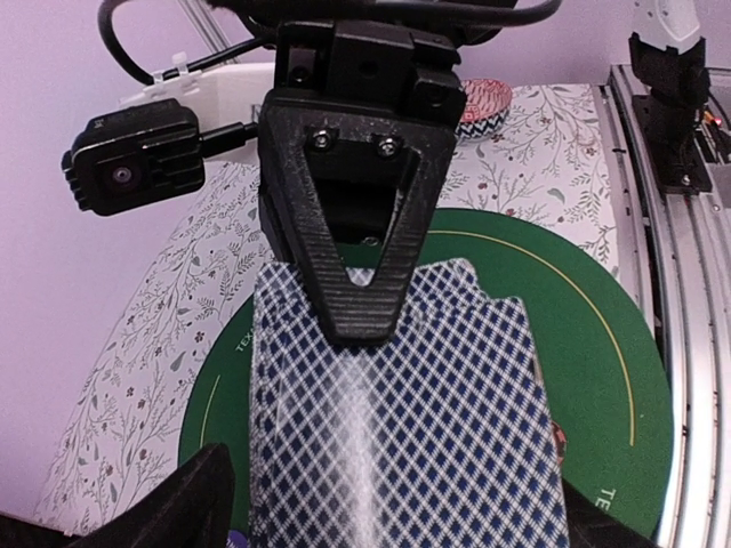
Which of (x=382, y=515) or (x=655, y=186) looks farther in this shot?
(x=655, y=186)

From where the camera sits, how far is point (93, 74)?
0.492 meters

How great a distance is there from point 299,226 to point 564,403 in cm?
26.6

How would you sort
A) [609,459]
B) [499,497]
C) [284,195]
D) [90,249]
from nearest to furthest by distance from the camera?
1. [499,497]
2. [284,195]
3. [609,459]
4. [90,249]

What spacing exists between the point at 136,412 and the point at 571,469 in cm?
50.0

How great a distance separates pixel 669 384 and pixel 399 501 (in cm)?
29.8

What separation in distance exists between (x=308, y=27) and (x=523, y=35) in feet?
1.936

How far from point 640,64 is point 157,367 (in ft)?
2.290

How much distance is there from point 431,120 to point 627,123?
1.601 feet

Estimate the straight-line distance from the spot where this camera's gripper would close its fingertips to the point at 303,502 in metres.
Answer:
0.029

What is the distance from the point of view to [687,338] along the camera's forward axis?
0.248 m

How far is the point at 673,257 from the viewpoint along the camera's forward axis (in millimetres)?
294

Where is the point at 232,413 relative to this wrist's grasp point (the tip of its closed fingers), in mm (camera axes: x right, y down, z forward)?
(-139, 101, 286)

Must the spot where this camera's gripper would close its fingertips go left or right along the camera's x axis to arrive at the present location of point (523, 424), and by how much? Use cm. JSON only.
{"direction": "right", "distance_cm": 3.3}

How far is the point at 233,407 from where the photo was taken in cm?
38.4

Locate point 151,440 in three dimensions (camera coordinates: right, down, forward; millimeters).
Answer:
(-259, 209, 398)

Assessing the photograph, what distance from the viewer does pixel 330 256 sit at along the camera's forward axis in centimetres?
10.1

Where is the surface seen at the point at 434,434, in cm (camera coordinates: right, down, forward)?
(1.5, 3.5, 7.6)

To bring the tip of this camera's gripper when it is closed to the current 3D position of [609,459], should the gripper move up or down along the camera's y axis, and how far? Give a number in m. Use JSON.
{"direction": "down", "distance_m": 0.088}

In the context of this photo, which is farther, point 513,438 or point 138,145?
point 138,145

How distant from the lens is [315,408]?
0.266 feet

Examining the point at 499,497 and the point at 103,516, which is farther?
the point at 103,516

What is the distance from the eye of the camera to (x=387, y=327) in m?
0.094

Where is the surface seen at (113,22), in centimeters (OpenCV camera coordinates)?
(-44.6, -44.3, 50.1)

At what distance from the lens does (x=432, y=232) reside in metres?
0.426

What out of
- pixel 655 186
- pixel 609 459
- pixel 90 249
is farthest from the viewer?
pixel 90 249

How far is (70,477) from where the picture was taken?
0.407m
